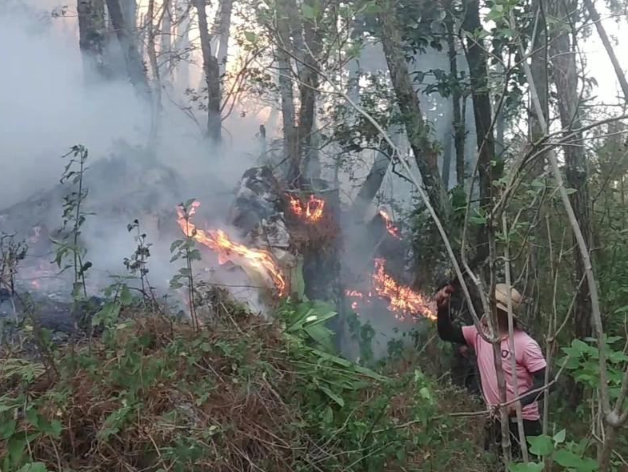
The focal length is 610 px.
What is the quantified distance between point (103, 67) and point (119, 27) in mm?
490

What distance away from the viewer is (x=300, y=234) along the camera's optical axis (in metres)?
6.67

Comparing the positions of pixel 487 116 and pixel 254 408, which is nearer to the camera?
pixel 254 408

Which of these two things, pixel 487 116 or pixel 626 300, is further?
pixel 487 116

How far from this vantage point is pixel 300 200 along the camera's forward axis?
6897 mm

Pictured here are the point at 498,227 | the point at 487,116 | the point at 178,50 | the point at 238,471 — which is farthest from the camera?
the point at 178,50

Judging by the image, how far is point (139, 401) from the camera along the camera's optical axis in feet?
8.02

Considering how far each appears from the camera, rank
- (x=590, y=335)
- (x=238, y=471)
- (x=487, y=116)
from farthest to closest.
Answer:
(x=487, y=116) > (x=590, y=335) > (x=238, y=471)

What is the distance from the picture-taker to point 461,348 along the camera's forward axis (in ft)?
17.0

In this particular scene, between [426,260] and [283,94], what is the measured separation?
2531 mm

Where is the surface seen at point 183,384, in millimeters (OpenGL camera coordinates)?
(-546, -619, -2558)

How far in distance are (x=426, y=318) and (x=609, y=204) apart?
2.14 metres

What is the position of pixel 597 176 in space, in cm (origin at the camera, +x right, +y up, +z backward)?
(237, 50, -516)

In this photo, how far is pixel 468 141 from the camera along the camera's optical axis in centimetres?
805

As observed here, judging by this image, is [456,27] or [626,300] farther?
[456,27]

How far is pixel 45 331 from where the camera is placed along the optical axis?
8.20 ft

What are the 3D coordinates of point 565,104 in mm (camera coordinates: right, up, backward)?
(1599, 835, -3912)

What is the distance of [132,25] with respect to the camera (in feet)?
21.8

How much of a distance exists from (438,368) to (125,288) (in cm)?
368

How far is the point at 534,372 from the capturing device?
9.06 ft

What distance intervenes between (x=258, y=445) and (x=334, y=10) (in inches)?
89.5

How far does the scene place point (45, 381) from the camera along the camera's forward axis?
2.58 meters

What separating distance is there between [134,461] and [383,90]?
470cm
